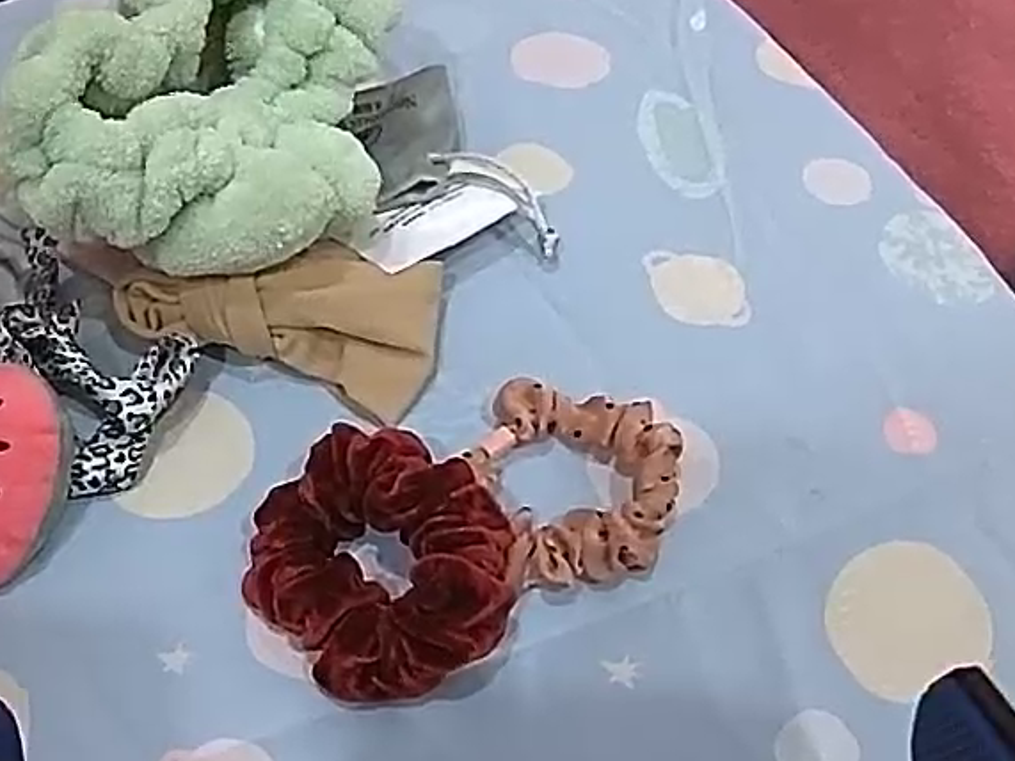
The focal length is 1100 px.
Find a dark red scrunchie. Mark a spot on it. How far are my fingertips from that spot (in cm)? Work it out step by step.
Where the fingertips would meet: pixel (456, 648), depth ≈ 13.1 cm
Dark red scrunchie: pixel (370, 480), depth ≈ 30.8 cm
Ahead = object depth - fingertip depth = 30.8 - 13.1 = 17.7 cm
Right of the fingertips ≈ -2.5 cm
Down from the fingertips ≈ -0.2 cm
Total distance = √(ahead² + right² + down²) = √(17.7² + (-2.5)² + (-0.2)²) = 17.9 cm
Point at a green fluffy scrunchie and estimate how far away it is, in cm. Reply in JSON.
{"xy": [173, 120], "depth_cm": 32.3}
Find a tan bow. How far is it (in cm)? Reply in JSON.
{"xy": [322, 312], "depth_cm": 35.8}
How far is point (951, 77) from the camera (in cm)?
53.9
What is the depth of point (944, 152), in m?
0.56
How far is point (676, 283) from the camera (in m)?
0.39
